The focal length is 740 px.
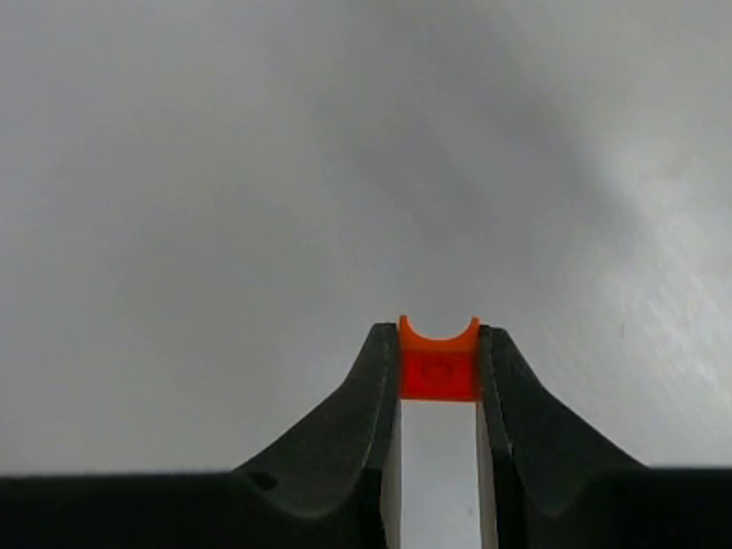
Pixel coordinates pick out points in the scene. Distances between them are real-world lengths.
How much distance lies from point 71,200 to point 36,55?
0.226ft

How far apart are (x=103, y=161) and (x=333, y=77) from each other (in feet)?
0.38

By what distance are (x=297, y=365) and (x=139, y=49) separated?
16.0 centimetres

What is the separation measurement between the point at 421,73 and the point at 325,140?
0.169 feet

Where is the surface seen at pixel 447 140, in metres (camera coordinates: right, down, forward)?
(0.035, -0.058, 0.313)

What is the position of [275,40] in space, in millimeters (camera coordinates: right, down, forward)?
(-39, -103, 325)

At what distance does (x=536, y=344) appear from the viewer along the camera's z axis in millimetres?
318

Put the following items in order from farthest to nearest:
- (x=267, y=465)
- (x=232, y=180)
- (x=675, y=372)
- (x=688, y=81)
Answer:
(x=232, y=180) > (x=675, y=372) > (x=688, y=81) > (x=267, y=465)

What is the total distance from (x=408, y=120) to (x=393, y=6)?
0.05m

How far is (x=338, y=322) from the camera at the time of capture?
0.34m

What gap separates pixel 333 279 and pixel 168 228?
0.08 metres

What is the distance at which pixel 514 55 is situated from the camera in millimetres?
300

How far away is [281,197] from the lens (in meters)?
0.34

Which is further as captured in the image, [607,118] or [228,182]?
[228,182]

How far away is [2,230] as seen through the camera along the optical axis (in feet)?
1.22

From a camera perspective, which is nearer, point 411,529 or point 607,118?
point 607,118

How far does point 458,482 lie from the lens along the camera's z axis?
0.34 metres

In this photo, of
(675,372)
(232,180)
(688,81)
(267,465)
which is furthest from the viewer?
(232,180)

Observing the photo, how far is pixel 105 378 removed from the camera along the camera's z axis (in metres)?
0.37

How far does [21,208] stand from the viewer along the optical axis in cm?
36.8

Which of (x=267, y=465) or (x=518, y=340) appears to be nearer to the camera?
(x=267, y=465)

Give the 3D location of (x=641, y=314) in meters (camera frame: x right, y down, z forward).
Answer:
(0.118, 0.017, 0.305)

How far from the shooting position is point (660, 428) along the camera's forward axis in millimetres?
311
